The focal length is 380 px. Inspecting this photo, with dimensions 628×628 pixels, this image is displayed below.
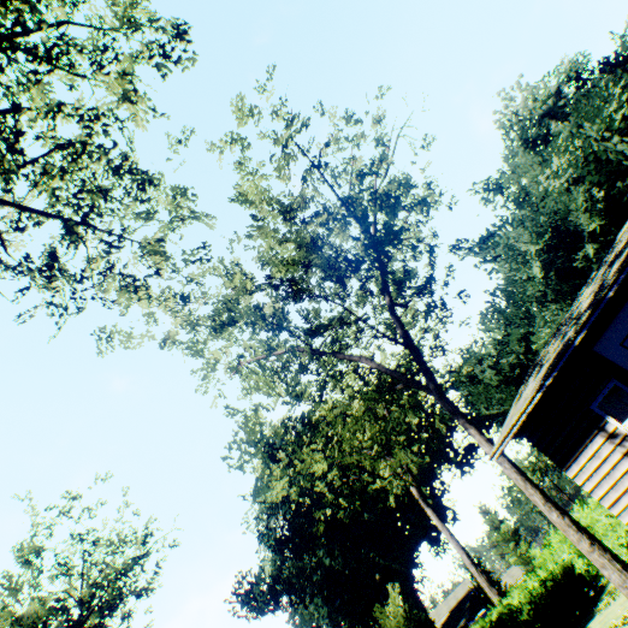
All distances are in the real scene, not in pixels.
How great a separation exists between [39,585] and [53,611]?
242 cm

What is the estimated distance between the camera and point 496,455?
38.6 feet

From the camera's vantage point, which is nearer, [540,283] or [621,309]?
[621,309]

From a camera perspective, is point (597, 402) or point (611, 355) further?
point (597, 402)

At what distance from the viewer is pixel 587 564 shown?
2275 cm

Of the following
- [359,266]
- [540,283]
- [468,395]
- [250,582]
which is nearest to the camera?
[359,266]

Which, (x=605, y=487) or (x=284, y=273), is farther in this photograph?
(x=284, y=273)

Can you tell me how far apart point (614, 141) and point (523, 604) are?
25592 millimetres

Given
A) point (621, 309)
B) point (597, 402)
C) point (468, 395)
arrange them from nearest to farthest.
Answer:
point (621, 309), point (597, 402), point (468, 395)

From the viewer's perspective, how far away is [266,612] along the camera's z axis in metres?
39.4

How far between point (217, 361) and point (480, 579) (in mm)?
21863

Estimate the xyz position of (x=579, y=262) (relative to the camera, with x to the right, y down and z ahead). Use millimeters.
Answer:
(19385, -3882, 28614)

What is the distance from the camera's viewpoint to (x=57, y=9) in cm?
1046

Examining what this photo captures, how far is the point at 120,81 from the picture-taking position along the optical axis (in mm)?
12951

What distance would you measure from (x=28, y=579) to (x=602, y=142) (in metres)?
58.0

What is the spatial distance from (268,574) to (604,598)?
108 ft

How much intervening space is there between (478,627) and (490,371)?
40621 mm

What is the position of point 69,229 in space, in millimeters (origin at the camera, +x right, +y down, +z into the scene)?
(-6773, -2381, 10317)

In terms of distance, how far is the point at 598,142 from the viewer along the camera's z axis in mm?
24874

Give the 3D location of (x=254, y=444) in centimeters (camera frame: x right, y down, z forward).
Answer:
(-672, 1435, 4365)

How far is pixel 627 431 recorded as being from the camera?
10165 mm

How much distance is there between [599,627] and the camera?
47.2ft

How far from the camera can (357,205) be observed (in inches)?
861
